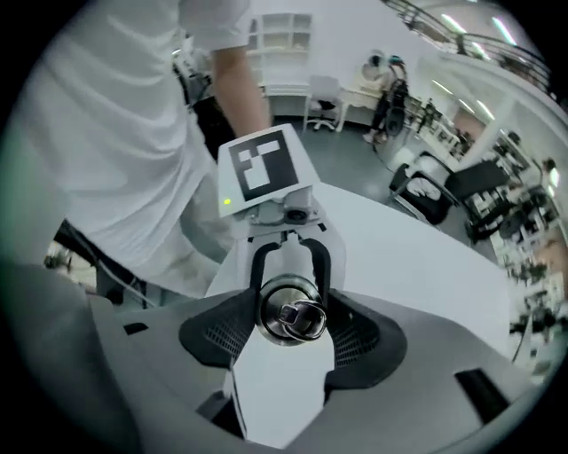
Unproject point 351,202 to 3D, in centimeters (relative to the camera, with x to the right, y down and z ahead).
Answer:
(14.4, -5.4, 30.0)

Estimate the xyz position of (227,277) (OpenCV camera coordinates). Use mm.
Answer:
(-120, 100, 235)

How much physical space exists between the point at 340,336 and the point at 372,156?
233.6cm

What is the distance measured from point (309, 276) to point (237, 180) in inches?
8.03

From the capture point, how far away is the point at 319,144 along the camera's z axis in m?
1.80

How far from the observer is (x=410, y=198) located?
76.9cm

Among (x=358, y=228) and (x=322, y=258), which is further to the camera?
(x=358, y=228)

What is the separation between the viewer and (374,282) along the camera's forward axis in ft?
0.74

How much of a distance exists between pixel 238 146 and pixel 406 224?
38.8cm

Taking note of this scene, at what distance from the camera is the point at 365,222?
281mm

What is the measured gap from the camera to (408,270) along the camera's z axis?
23.1 centimetres

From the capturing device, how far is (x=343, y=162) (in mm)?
1621

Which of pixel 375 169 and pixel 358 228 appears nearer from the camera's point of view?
pixel 358 228

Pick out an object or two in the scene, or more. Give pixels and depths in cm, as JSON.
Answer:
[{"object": "lid", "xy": [286, 311], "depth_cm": 8.2}]

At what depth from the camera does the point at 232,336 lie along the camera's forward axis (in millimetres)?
66

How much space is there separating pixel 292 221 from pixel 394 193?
1.05 meters

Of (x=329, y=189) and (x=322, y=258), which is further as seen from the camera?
(x=329, y=189)

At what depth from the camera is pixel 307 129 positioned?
202.8 centimetres
